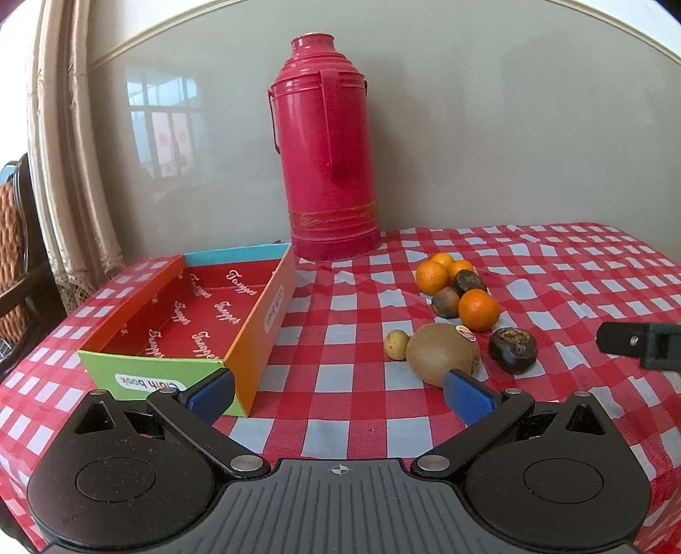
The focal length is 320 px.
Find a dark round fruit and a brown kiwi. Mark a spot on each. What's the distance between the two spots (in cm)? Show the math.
Dark round fruit: pixel (514, 349), depth ≈ 22.1 cm
Brown kiwi: pixel (436, 349), depth ≈ 21.6 cm
Gap across the image ≈ 6.9 cm
Depth gap = 22.1 - 21.6 = 0.5 cm
Distance = √(gap across the image² + depth gap²) = √(6.9² + 0.5²) = 6.9 cm
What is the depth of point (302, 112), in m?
0.380
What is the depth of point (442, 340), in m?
0.218
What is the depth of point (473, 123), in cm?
49.4
